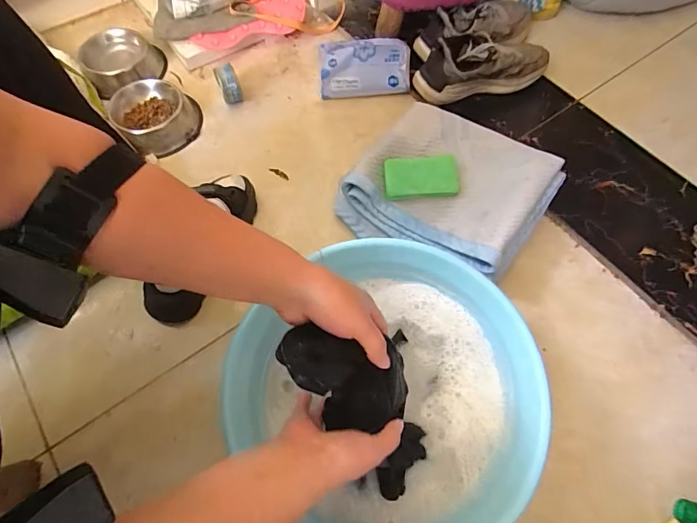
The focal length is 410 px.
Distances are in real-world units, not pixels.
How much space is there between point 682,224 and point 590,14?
532 millimetres

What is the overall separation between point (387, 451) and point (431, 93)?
662 millimetres

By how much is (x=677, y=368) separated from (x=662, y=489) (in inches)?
6.65

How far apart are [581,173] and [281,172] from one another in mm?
533

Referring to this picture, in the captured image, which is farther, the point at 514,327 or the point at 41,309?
the point at 514,327

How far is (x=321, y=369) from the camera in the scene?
333 millimetres

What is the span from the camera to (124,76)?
80.5 centimetres

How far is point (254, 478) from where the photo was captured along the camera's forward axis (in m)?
0.28

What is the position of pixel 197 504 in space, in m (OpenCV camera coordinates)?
(-0.095, 0.152, 0.258)

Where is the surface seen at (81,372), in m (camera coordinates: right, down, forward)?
(-0.379, 0.158, 0.585)

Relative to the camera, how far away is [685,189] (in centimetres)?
72.7

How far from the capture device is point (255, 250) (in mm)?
310

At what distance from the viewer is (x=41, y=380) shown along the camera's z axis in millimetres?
576

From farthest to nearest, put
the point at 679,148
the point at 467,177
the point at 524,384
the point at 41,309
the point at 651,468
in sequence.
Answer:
the point at 679,148
the point at 467,177
the point at 651,468
the point at 524,384
the point at 41,309

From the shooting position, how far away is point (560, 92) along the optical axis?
82.8cm

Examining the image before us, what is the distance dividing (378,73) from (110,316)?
633 millimetres

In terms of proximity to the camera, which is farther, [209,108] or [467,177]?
[209,108]

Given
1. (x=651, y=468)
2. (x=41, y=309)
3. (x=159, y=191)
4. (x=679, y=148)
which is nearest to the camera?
(x=41, y=309)

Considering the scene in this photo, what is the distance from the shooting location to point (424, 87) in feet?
2.60

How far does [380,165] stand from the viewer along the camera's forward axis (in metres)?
0.67

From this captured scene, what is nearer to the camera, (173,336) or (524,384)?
(524,384)

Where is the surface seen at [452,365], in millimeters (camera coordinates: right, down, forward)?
(128, 129, 511)

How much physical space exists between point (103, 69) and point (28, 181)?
709 millimetres
